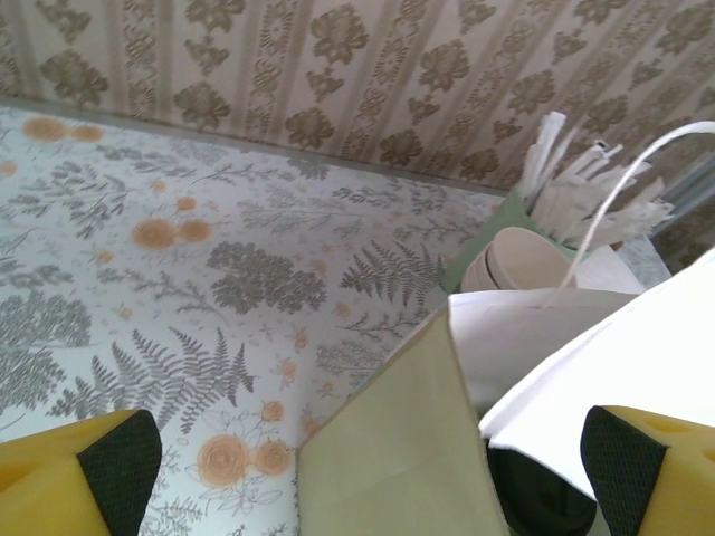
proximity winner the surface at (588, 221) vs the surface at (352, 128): the surface at (588, 221)
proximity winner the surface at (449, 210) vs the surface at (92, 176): the surface at (92, 176)
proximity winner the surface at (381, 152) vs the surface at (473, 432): the surface at (473, 432)
